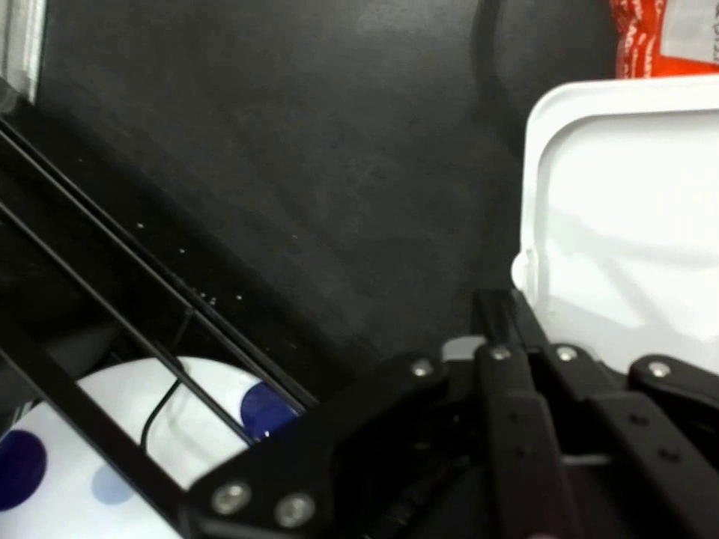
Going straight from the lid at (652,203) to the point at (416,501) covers 4.3 inches.
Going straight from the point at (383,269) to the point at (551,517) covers 7.3 inches.
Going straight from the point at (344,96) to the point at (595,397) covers 6.9 inches.
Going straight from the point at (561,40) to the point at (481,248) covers 3.3 inches.
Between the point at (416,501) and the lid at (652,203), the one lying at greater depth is the lid at (652,203).
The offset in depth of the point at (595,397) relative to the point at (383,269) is -6.0 inches.
